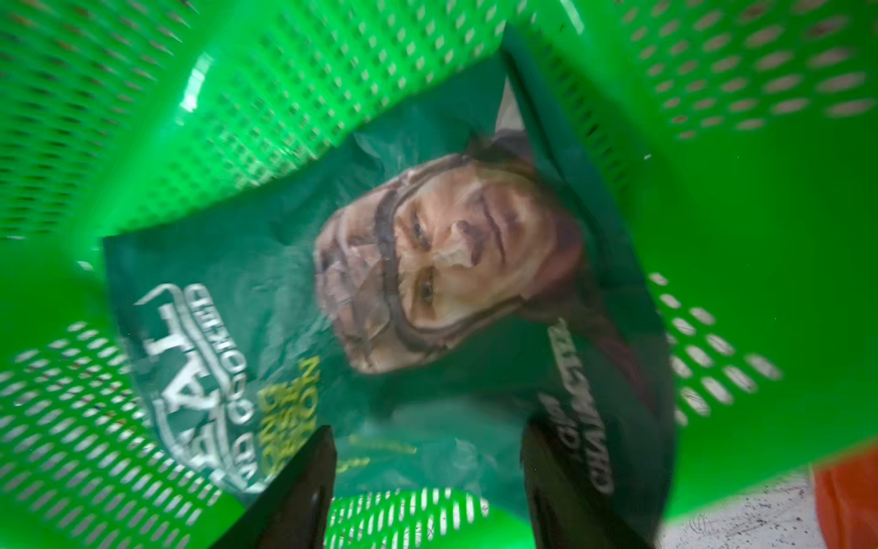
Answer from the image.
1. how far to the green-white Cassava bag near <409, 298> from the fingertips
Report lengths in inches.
2.0 in
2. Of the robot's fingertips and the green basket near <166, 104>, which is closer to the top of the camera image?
The green basket near <166, 104>
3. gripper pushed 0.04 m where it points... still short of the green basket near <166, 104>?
Yes
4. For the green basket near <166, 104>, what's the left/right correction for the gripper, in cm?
12.4 cm left
